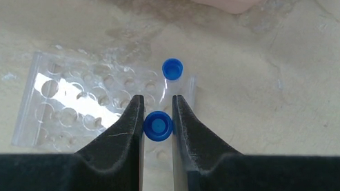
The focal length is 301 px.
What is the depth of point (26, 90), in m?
0.27
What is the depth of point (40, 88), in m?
0.27
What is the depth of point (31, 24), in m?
0.28
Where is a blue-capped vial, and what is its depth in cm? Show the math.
Location: (158, 125)
Endpoints: (158, 111), (158, 141)
Size in the image = 141 - 111 = 30 px
Real size ~ 1.3 cm
Distance = focal length * real size / size in the image = 301 * 1.3 / 30 = 13.0 cm
